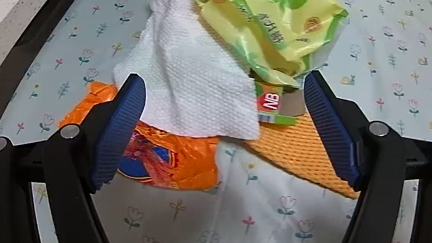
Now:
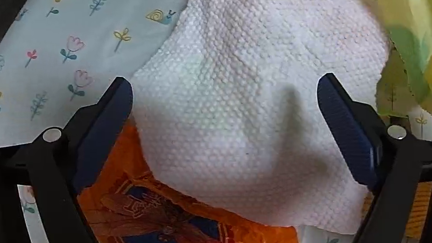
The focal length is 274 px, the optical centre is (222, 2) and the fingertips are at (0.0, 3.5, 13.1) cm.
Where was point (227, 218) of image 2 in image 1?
[174, 146]
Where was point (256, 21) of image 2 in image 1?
[169, 25]
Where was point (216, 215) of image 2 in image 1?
[167, 143]
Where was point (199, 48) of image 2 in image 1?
[151, 48]
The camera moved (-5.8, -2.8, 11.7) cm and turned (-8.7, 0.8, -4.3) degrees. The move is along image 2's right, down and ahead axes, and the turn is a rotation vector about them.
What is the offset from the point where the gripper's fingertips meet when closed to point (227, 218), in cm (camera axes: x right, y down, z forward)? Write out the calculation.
In image 1: (174, 146)
Lens distortion: too large to triangulate
Depth by eye ≈ 11.4 cm
Right of the camera ≈ 0.2 cm
Down from the camera ≈ 11.7 cm
Offset = (right, down, depth) − fingertips = (0.2, 11.7, 11.4) − (0.0, 3.5, 13.1) = (0.2, 8.2, -1.7) cm
Would closing now pinch that exact spot? no
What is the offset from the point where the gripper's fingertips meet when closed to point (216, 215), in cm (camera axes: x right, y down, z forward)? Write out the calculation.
In image 1: (167, 143)
Lens distortion: too large to triangulate
Depth by eye ≈ 11.4 cm
Right of the camera ≈ -0.3 cm
Down from the camera ≈ 11.5 cm
Offset = (right, down, depth) − fingertips = (-0.3, 11.5, 11.4) − (0.0, 3.5, 13.1) = (-0.3, 8.0, -1.7) cm
Would closing now pinch that exact spot? no
